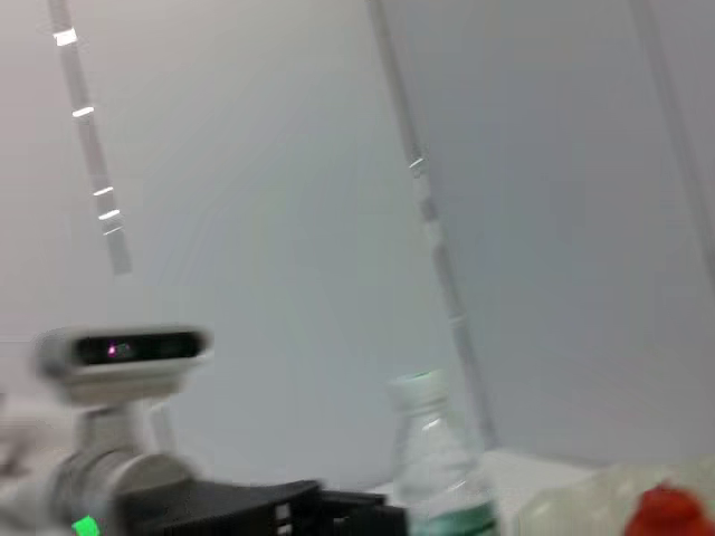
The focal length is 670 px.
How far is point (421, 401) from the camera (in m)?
0.43
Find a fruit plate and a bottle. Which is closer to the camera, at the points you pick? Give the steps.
Fruit plate: at (597, 507), depth ≈ 51.6 cm
Bottle: at (442, 485), depth ≈ 41.7 cm
Depths: 41.7 < 51.6
Answer: bottle
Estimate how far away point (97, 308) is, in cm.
77.4
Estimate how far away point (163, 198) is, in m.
0.81
